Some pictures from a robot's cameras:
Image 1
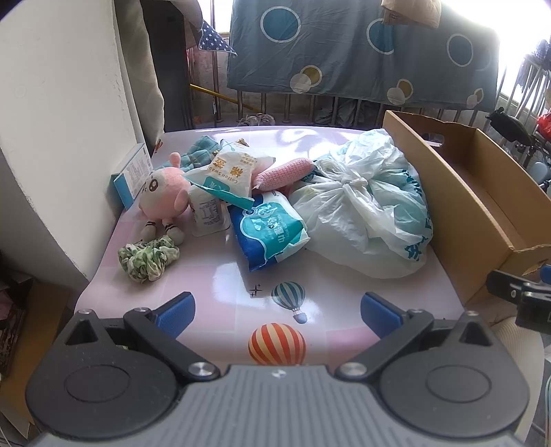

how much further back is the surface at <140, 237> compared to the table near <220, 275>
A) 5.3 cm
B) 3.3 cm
A
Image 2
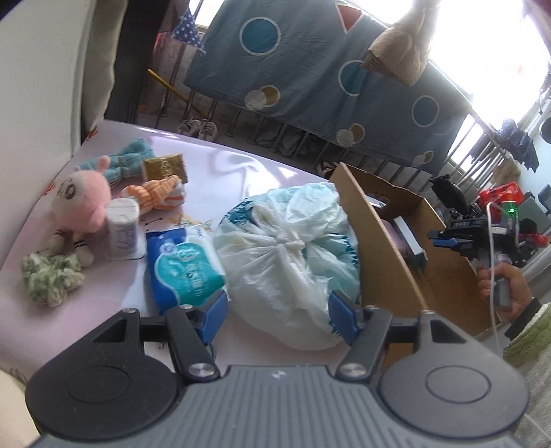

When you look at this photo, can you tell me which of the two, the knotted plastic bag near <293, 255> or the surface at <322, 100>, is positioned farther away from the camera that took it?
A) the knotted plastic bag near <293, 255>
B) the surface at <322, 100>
B
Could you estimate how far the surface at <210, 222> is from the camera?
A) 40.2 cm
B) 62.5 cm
A
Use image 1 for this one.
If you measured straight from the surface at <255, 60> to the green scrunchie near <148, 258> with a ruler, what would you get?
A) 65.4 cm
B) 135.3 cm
B
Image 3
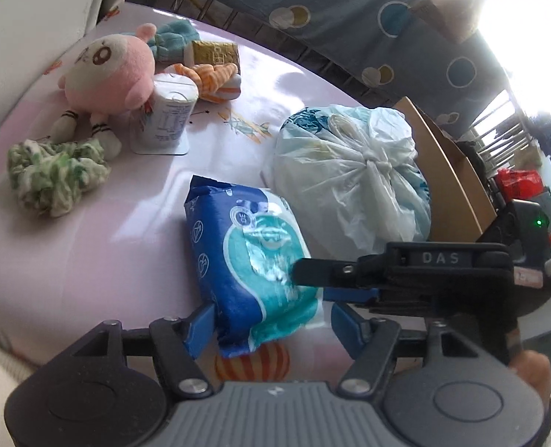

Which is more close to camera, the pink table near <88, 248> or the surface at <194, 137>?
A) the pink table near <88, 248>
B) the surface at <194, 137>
A
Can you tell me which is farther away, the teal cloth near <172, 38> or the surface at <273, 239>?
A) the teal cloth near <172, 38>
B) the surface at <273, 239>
A
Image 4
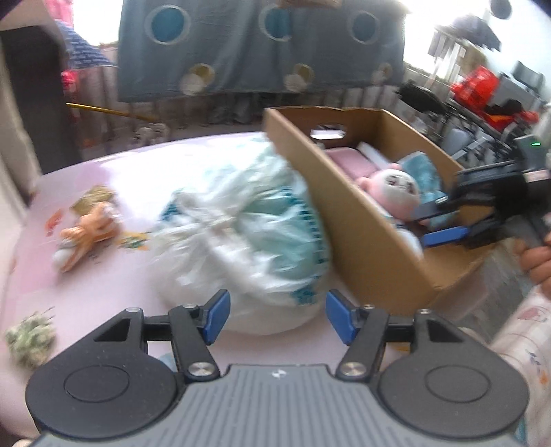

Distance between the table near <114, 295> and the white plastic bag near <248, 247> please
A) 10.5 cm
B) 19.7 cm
B
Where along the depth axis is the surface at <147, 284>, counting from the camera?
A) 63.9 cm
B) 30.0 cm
B
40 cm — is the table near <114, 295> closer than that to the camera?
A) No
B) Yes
B
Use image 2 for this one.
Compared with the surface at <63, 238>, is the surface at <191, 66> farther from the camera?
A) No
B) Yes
B
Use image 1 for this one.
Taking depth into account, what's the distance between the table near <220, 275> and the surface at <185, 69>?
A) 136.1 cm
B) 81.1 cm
B
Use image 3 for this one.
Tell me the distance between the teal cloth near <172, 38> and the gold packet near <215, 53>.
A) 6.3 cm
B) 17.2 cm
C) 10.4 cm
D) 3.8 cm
A
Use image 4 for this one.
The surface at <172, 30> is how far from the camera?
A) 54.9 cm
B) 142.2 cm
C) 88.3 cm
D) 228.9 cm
C
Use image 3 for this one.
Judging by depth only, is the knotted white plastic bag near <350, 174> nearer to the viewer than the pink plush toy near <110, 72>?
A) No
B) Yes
A
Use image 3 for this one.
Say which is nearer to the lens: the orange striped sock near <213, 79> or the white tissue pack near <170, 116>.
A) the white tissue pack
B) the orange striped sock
A
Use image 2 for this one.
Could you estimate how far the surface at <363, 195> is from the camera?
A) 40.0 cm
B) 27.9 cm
A
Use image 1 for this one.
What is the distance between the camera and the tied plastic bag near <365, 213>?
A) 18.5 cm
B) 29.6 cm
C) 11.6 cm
B
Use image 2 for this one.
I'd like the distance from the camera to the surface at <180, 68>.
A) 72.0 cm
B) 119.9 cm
B
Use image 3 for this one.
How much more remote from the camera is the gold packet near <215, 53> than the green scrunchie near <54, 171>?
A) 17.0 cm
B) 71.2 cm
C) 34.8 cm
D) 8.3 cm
A
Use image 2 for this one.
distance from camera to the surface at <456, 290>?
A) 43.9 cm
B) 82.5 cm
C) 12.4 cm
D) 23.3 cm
A
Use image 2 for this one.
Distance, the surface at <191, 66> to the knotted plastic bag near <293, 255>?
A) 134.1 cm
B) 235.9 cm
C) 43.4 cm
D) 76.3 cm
A
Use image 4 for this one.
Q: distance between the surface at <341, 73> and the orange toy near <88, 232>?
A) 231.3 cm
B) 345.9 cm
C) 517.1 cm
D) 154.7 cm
D
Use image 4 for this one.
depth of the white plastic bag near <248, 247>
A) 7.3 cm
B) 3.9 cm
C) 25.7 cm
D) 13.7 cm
C
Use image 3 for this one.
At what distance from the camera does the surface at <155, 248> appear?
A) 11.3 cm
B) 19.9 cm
B
